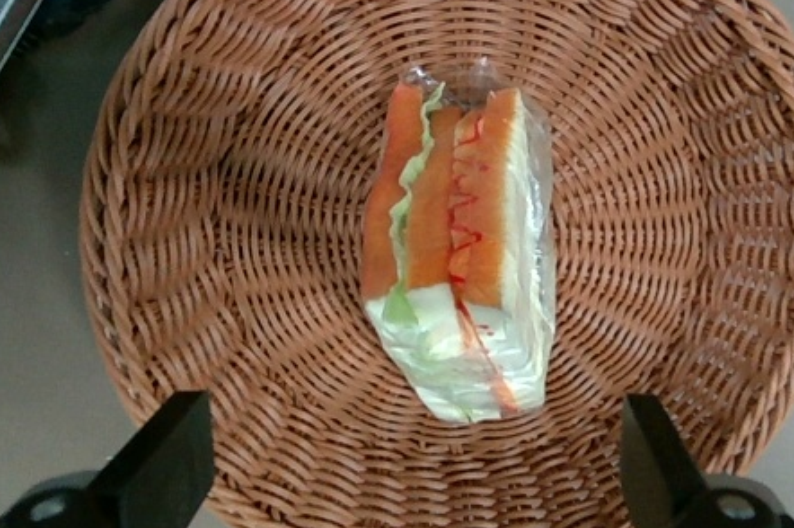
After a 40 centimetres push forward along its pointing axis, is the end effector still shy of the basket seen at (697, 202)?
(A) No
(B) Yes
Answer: (A)
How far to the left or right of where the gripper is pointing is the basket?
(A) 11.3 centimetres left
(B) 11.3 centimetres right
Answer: (B)
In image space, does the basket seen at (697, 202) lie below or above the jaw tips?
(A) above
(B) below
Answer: (A)
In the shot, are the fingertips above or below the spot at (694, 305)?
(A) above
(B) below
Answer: (B)
